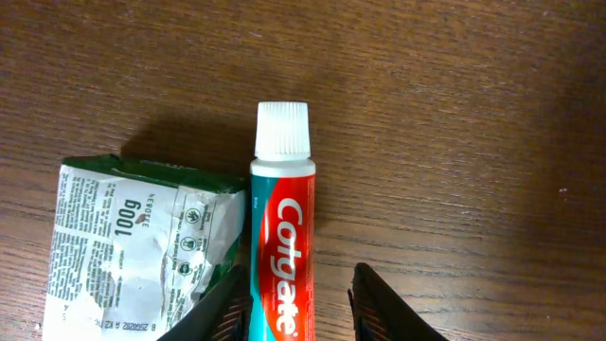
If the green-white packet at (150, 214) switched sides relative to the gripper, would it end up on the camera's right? yes
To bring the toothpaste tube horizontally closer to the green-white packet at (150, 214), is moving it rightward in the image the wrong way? yes
